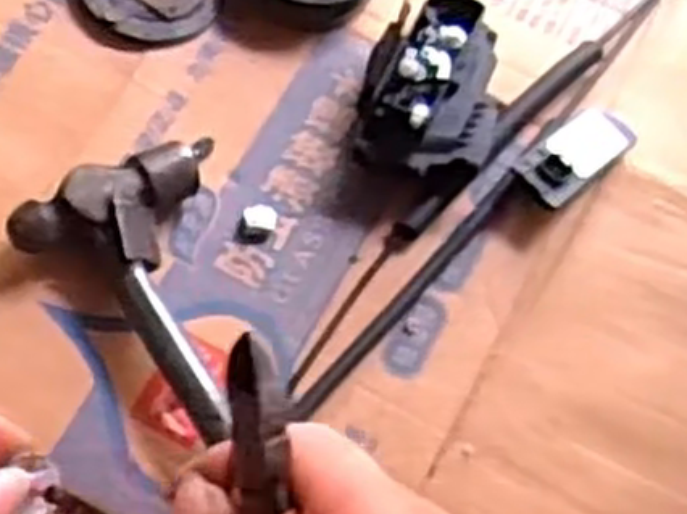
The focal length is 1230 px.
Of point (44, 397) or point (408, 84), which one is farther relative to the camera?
point (408, 84)

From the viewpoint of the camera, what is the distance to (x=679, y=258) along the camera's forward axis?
0.793 meters

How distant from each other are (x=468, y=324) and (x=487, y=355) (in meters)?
0.024

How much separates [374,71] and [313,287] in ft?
0.482

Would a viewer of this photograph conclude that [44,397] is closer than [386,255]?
Yes

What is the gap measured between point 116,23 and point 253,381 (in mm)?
573

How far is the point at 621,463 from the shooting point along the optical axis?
0.749m

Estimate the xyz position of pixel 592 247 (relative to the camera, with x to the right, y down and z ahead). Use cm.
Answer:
(15.6, -0.7, 81.1)

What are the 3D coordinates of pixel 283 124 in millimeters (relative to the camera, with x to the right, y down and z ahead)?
(-40, -88, 817)

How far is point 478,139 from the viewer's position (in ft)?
2.574

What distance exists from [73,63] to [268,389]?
22.24 inches

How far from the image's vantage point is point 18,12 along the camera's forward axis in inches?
31.78

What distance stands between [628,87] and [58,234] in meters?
0.414

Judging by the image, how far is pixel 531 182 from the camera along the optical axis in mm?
791

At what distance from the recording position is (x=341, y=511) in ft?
0.940

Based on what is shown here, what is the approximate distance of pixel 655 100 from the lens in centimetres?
87.9

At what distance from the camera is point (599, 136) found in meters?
0.833

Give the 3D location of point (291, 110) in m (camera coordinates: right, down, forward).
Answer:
(-0.035, -0.098, 0.824)

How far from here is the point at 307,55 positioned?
843 millimetres

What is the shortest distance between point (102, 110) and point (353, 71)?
0.565 ft
